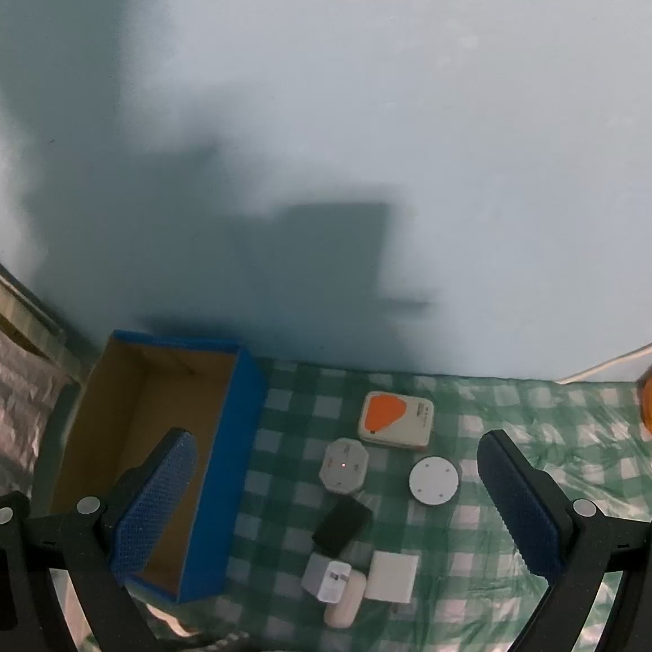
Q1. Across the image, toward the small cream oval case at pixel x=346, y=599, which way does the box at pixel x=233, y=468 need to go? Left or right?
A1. Right.

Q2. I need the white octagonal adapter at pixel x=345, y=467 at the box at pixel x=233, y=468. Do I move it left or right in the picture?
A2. Left.

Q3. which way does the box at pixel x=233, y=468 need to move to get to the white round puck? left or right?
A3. Right.

